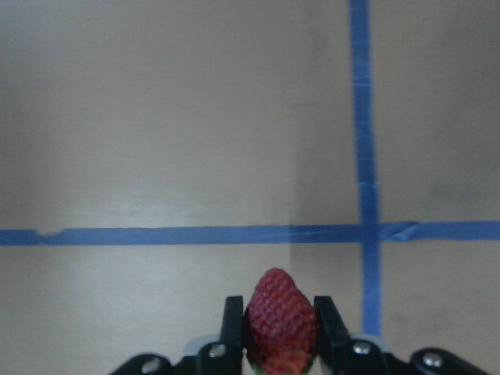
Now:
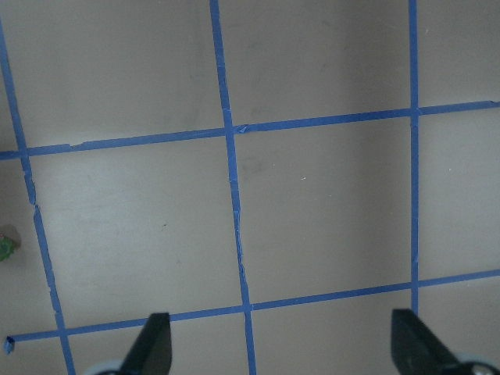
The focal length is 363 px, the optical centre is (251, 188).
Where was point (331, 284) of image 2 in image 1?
out of view
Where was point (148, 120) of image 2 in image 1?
[194, 197]
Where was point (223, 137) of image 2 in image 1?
[357, 244]
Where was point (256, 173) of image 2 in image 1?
[426, 332]
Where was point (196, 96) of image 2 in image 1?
[303, 152]
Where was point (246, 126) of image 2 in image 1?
[412, 227]
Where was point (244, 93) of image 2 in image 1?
[415, 150]
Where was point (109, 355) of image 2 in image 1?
out of view
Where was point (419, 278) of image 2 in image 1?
out of view
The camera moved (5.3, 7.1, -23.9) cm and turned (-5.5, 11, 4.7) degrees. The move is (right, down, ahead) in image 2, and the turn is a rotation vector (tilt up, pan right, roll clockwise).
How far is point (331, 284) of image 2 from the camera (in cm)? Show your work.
In image 1: out of view, so can't triangulate
Depth ≈ 49.3 cm
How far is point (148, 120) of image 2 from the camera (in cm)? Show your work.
In image 1: (194, 197)
Lens distortion: small
With the camera's turn undone = (194, 197) rotated by (5.5, -11, -4.7) degrees = (119, 169)
Disparity in y = 169 - 120 = 49 px
Pixels from centre = 169 - 188 = -19 px
Depth = (focal length * move down - pixels from centre * move ahead) / disparity = (363 * 7.1 - (-19) * (-23.9)) / 49 = (2577.3 - 454.1) / 49 = 2123.2 / 49 = 43.3 cm
